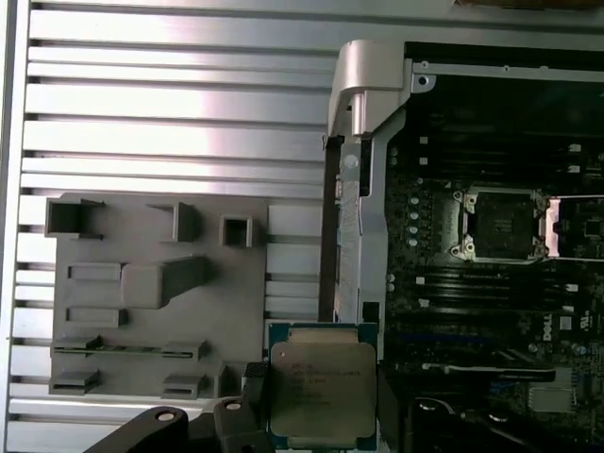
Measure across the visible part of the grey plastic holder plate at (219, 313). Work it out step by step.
True size ≈ 21.6 cm
Edges: (55, 293), (263, 298)
Size in pixels = √((263 - 55)² + (298 - 293)²) = 208 px
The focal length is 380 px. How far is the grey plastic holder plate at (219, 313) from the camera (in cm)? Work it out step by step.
Distance = focal length · true size / size in pixels = 380 · 21.6 / 208 = 39.5 cm
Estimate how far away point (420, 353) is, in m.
0.337
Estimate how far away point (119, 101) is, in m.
0.396
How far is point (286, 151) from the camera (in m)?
0.395
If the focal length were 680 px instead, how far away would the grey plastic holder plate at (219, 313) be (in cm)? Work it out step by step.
Distance = focal length · true size / size in pixels = 680 · 21.6 / 208 = 70.6 cm
